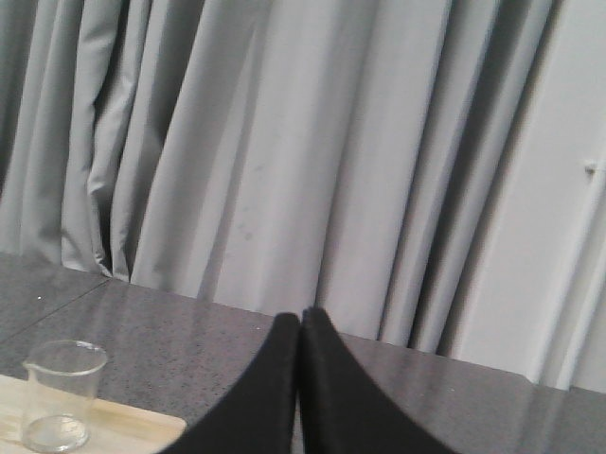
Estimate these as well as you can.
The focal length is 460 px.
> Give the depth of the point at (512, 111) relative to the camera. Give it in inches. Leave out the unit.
28.1
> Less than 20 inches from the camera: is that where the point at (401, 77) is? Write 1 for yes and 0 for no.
0
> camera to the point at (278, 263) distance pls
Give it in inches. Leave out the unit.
28.8
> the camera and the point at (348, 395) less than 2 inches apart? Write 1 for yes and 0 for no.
0
